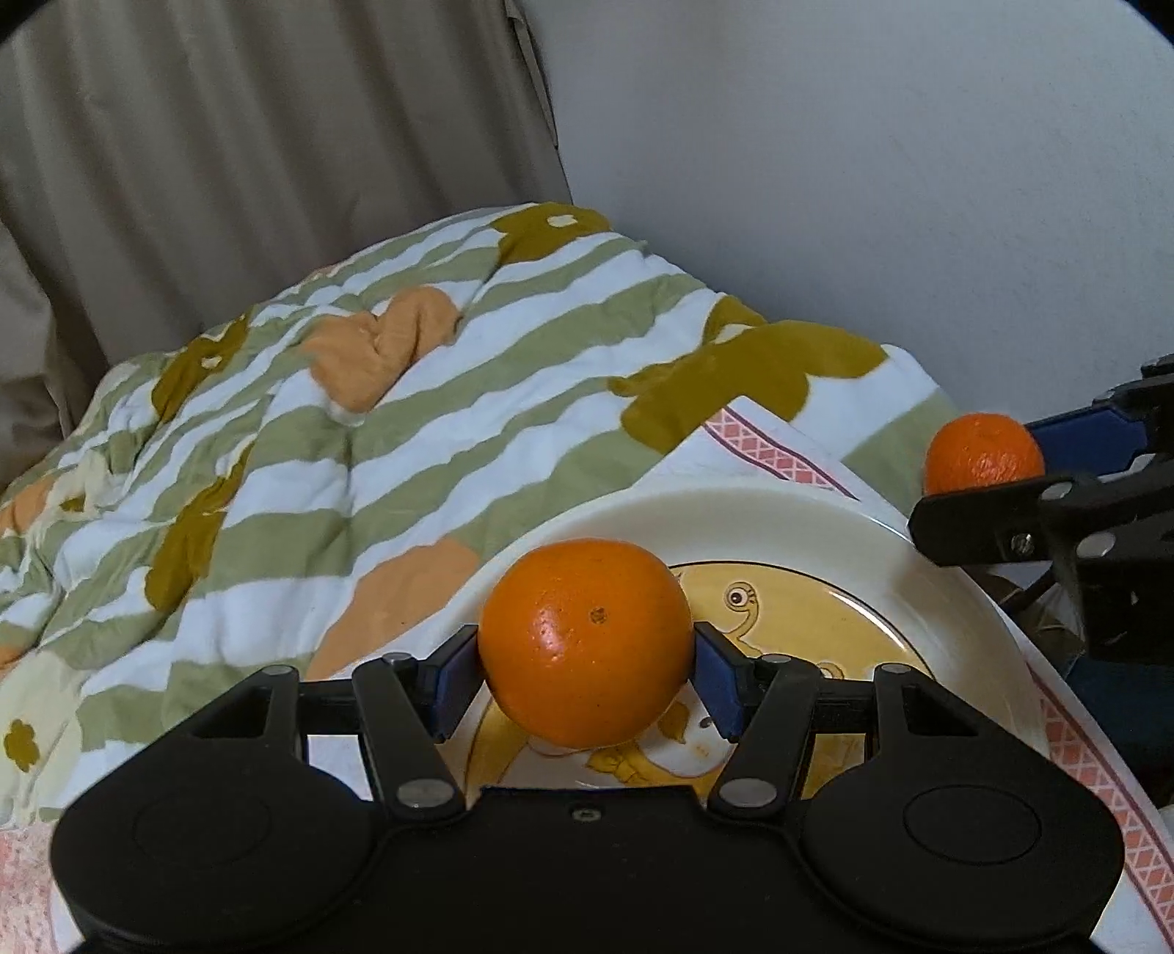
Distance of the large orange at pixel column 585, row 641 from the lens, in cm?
~12.7 cm
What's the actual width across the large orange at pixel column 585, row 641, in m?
~0.055 m
